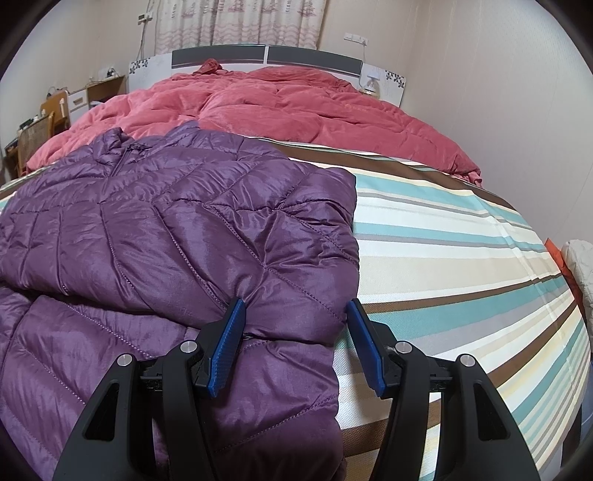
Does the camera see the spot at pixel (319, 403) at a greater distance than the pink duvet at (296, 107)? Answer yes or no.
no
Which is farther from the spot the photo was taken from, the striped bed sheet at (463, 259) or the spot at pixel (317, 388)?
the striped bed sheet at (463, 259)
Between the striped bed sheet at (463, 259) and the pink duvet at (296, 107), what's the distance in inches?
~24.0 in
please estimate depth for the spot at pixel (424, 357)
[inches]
~2.6 in
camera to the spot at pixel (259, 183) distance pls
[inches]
~6.7 in
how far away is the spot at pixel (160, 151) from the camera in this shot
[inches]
~8.8 in
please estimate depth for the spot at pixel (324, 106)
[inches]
~25.4 in
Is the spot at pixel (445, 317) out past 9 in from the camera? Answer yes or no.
no
